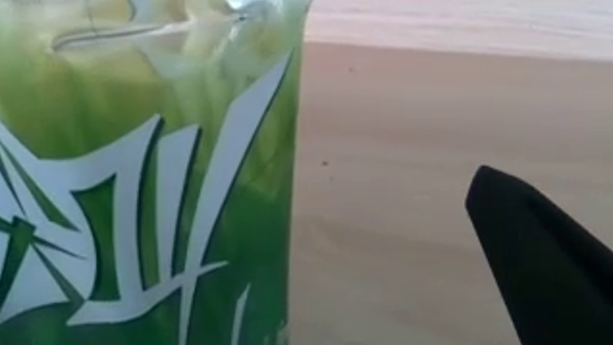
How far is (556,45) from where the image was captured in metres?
0.445

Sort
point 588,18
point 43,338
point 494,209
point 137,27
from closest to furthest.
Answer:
point 137,27
point 43,338
point 494,209
point 588,18

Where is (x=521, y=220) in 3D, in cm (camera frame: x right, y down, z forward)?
(3.5, 0.8, 11.3)

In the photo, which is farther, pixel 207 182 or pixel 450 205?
pixel 450 205

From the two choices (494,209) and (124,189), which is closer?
(124,189)

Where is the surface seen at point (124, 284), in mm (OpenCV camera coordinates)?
(-24, 15, 81)

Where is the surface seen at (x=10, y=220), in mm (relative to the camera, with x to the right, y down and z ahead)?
(-37, 6, 74)

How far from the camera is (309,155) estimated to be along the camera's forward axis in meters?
0.337

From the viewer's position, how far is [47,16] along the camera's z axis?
5.8 centimetres

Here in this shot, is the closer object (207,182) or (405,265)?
(207,182)

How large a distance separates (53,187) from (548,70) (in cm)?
40.9

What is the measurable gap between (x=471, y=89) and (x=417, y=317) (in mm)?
201

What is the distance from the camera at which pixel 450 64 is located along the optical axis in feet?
1.428

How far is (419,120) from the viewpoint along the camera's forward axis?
37.3 centimetres

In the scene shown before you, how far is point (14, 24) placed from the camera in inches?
2.28

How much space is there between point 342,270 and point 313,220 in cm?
3.5

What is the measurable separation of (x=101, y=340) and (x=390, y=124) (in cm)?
29.6

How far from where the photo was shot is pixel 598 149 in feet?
1.173

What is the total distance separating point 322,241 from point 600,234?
0.118 m

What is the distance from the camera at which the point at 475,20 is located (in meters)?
0.442

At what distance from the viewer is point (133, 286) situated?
82 millimetres

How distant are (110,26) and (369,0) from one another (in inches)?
15.70

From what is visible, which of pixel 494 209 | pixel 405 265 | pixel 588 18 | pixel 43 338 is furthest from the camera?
pixel 588 18
